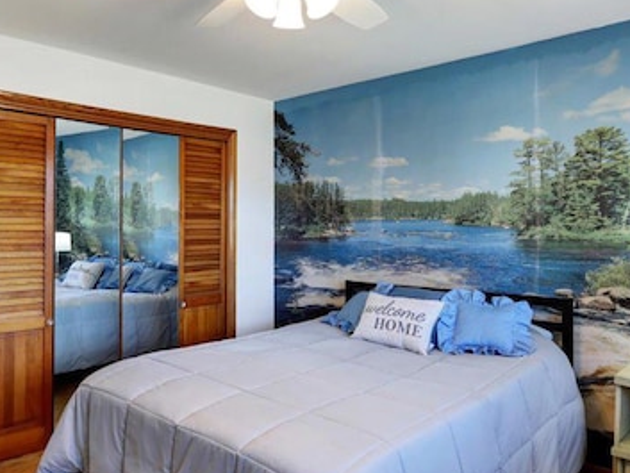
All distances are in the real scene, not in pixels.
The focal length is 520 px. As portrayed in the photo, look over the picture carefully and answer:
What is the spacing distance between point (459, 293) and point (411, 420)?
1455mm

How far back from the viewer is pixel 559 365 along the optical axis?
9.26ft

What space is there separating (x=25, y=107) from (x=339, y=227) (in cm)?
235

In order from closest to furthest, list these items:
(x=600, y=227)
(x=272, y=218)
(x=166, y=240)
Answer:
(x=600, y=227) < (x=166, y=240) < (x=272, y=218)

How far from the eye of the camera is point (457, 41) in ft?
10.3

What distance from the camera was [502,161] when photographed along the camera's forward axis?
3.35 metres

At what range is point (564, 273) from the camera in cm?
313

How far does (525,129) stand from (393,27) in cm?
105

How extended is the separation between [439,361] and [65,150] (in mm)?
2559

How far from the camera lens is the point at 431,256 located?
367 centimetres

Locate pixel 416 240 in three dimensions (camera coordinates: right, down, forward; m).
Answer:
(0.70, 0.02, 3.74)

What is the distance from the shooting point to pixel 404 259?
381 cm

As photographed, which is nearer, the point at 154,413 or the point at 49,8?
the point at 154,413

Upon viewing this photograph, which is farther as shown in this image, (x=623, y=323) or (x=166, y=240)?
(x=166, y=240)

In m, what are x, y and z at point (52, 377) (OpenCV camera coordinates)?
(-1.64, 0.88, 3.19)

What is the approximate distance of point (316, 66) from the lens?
141 inches

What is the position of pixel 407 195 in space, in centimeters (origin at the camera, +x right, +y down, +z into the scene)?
(65, -30, 378)

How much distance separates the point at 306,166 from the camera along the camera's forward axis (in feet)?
14.4

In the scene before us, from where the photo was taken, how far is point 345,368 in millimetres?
2512

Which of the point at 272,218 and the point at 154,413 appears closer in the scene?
the point at 154,413

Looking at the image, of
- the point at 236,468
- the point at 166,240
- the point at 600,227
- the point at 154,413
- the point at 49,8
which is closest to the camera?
the point at 236,468

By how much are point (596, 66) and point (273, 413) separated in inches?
101

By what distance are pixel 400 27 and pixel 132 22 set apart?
1.45m
